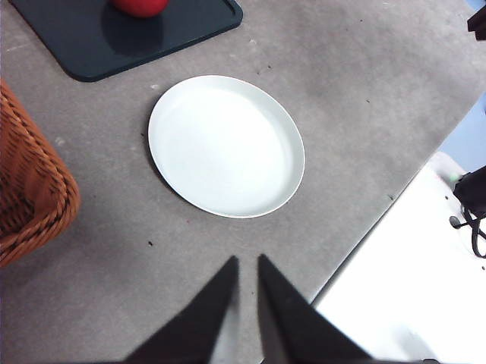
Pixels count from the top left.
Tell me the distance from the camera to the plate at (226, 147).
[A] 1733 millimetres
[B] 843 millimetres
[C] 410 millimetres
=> [C]
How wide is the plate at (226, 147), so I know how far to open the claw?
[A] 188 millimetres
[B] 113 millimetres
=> [A]
